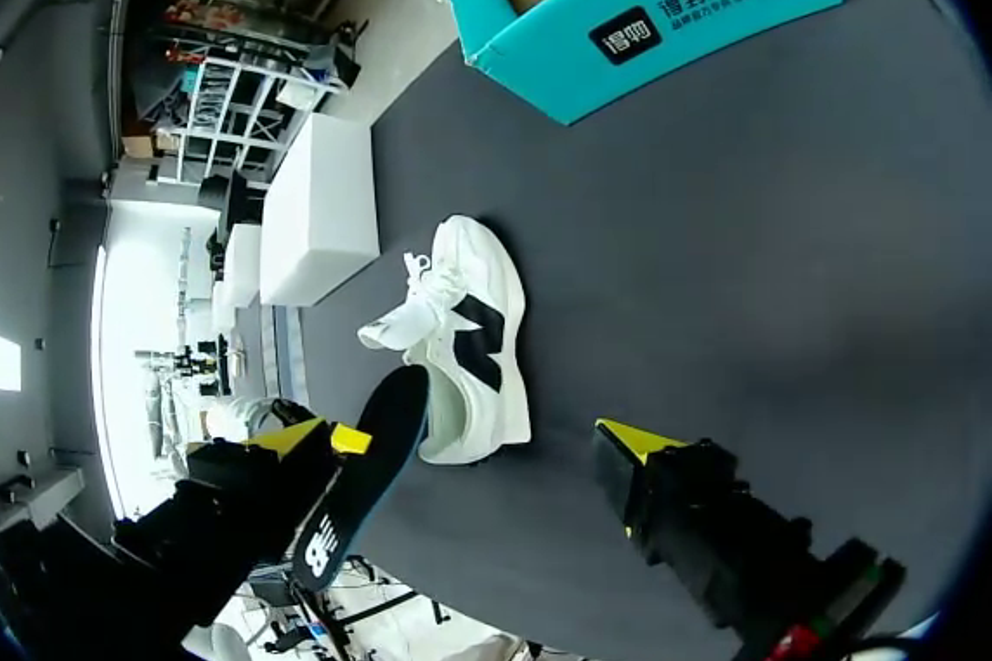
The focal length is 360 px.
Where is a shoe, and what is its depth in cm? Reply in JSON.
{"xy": [455, 327], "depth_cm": 37.4}
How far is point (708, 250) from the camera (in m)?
0.265
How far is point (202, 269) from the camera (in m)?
3.732
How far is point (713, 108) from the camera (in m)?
0.249
